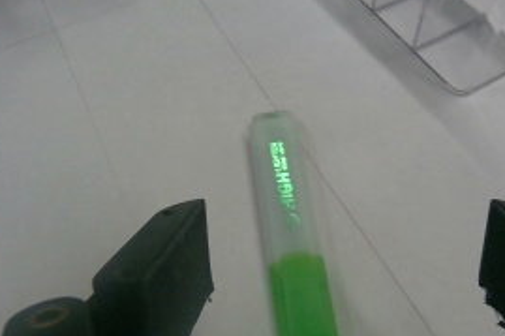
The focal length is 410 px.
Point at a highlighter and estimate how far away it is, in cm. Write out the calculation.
Location: (293, 246)
Edges: (262, 240), (316, 232)
Span in pixels = sqrt((316 - 262)^2 + (240 - 232)^2) = 55 px
Actual span ≈ 2.5 cm
Depth = focal length * actual span / span in pixels = 410 * 2.5 / 55 = 18.6 cm
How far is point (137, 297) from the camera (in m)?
0.065
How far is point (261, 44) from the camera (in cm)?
25.0
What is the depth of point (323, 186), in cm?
20.3
